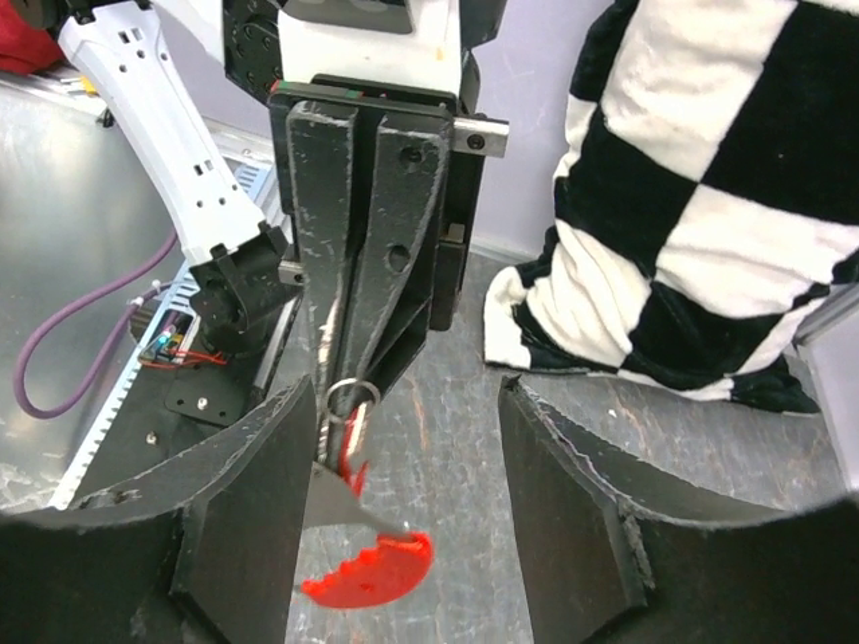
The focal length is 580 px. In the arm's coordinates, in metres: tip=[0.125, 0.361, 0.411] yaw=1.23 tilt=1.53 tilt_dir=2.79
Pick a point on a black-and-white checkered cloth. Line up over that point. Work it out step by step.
Black-and-white checkered cloth: pixel (777, 117)
Spot straight below the gripper: (358, 475)
Offset right in the picture ≈ 0.295 m
Offset up in the picture ≈ 0.303 m
Picture right, in the arm's axes = (cos(yaw), sin(yaw)) = (cos(1.23), sin(1.23)) = (0.334, 0.942)
Picture up, in the arm's axes = (-sin(yaw), cos(yaw)) = (-0.942, 0.334)
Move = offset right · picture right + offset up · picture up = 0.295 · (0.334, 0.942) + 0.303 · (-0.942, 0.334) = (-0.187, 0.379) m
New position = tip + move = (0.125, 0.361) + (-0.187, 0.379) = (-0.062, 0.740) m
Length of the move = √((-0.187)² + 0.379²) = 0.423 m
Lined up to begin with (within 0.02 m)? 0.423 ≥ 0.02, so no
